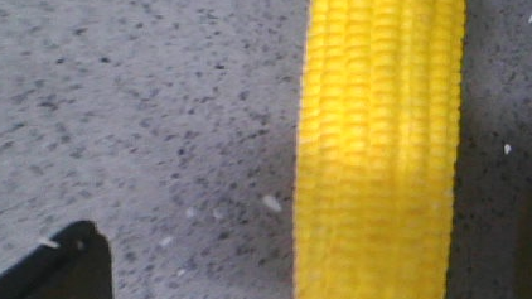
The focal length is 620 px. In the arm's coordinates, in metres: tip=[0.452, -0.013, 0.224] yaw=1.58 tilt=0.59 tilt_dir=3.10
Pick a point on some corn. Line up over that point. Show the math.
Corn: at (381, 83)
Spot straight below the gripper: (313, 254)
Error right in the picture ~ 0.021 m
Error up in the picture ~ 0.049 m
Picture right, in the arm's axes = (cos(yaw), sin(yaw)) = (cos(1.58), sin(1.58)) = (-0.009, 1.000)
Picture up, in the arm's axes = (-sin(yaw), cos(yaw)) = (-1.000, -0.009)
Move = error right * picture right + error up * picture up = 0.021 * (-0.009, 1.000) + 0.049 * (-1.000, -0.009) = (-0.049, 0.021) m
Goal = tip + move = (0.452, -0.013) + (-0.049, 0.021) = (0.403, 0.008) m
Distance to move = sqrt((-0.049)**2 + 0.021**2) = 0.053 m
Lined up before the move (within 0.02 m)? 0.053 >= 0.02, so no
